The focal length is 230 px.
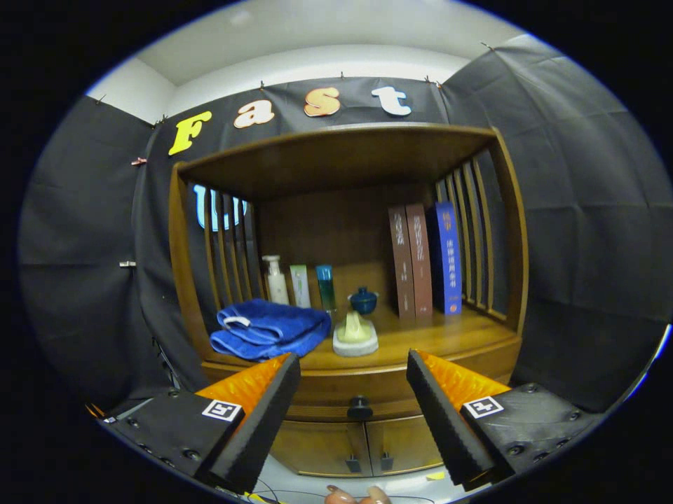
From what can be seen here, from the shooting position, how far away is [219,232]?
45.2cm

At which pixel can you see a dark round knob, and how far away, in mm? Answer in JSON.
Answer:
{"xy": [359, 406], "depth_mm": 254}

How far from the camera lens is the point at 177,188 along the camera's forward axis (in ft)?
0.98

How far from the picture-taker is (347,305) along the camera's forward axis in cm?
62.1

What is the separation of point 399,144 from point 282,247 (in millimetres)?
470

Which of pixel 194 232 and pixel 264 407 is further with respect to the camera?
pixel 194 232

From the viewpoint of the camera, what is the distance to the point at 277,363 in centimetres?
12.0

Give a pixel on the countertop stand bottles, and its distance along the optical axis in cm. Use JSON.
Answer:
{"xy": [298, 283], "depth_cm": 56.3}

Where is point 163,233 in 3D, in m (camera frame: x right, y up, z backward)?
(-0.923, 0.125, -0.962)

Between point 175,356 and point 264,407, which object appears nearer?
point 264,407

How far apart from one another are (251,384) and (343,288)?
0.56m

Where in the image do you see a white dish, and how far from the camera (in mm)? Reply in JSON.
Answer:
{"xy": [355, 350], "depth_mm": 318}

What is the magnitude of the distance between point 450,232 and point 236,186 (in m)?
0.47

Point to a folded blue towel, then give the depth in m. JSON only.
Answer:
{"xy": [270, 329], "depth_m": 0.339}

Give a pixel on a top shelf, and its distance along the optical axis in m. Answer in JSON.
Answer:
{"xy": [333, 151], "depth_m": 0.333}

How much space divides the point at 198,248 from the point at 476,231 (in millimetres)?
1122

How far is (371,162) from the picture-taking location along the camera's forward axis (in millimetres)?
402

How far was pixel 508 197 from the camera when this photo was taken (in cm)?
26.9

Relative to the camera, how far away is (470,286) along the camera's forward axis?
454mm

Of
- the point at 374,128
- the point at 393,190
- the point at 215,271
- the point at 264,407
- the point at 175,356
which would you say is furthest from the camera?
the point at 175,356

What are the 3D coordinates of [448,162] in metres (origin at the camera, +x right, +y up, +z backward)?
(0.222, 0.213, -0.393)

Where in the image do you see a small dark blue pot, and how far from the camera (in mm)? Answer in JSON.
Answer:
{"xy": [363, 299], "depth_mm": 513}

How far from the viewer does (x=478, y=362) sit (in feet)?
0.83
